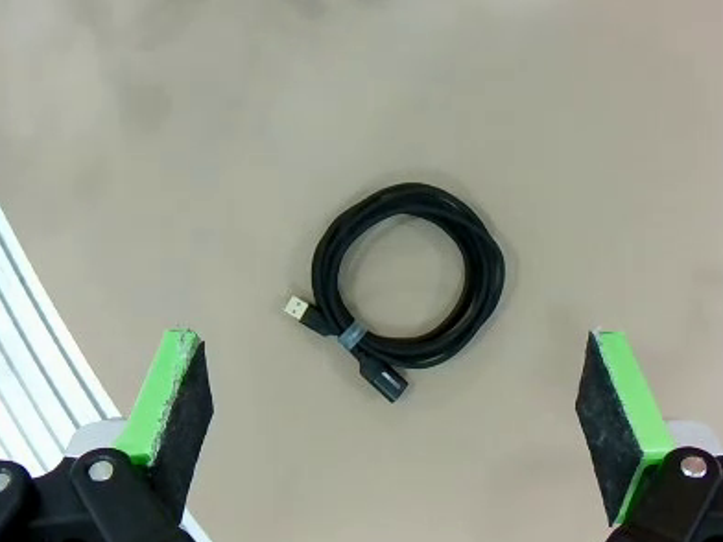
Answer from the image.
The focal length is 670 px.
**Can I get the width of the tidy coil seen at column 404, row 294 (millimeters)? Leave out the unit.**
117

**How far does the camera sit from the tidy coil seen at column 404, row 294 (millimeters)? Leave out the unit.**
448

